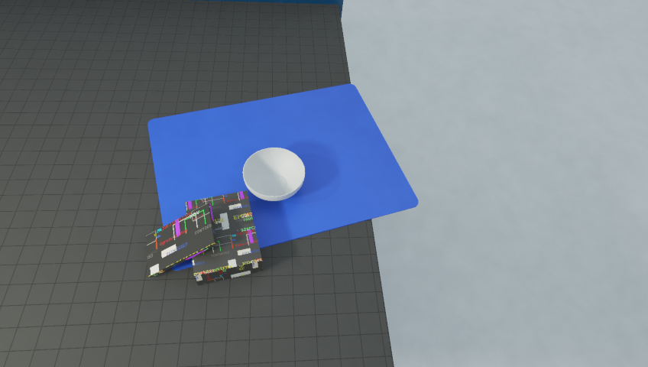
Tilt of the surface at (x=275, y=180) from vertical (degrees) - 90°
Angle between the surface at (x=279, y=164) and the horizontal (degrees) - 41°
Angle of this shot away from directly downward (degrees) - 36°
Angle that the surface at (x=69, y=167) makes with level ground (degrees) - 0°
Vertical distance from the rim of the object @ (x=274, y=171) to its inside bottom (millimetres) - 37 millimetres
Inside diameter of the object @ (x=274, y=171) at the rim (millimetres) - 98 millimetres
